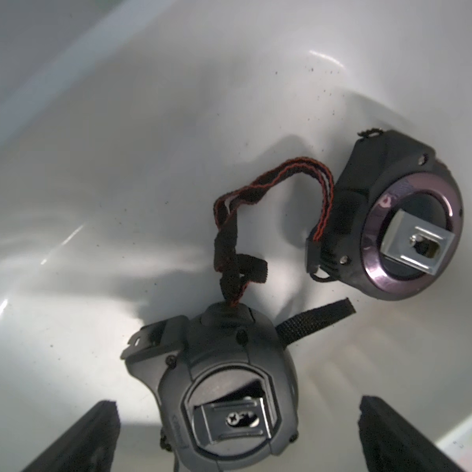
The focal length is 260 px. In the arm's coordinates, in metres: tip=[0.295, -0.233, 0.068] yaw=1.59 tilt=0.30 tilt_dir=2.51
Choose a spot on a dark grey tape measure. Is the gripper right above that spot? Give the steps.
Dark grey tape measure: pixel (228, 387)
Going straight down, the gripper lands at: (231, 377)
Error right in the image ≈ -0.001 m
Error up in the image ≈ -0.004 m
Image right, in the arm's axes = (cos(yaw), sin(yaw)) = (cos(1.59), sin(1.59)) = (-0.019, 1.000)
Image up, in the arm's axes = (-sin(yaw), cos(yaw)) = (-1.000, -0.019)
Move = error right · image right + error up · image up = -0.001 · (-0.019, 1.000) + (-0.004) · (-1.000, -0.019) = (0.004, -0.001) m
New position = tip + move = (0.295, -0.233) + (0.004, -0.001) = (0.299, -0.234) m
Length of the move = √(0.004² + (-0.001)²) = 0.004 m
Lined up (within 0.02 m)? 0.004 < 0.02, so yes
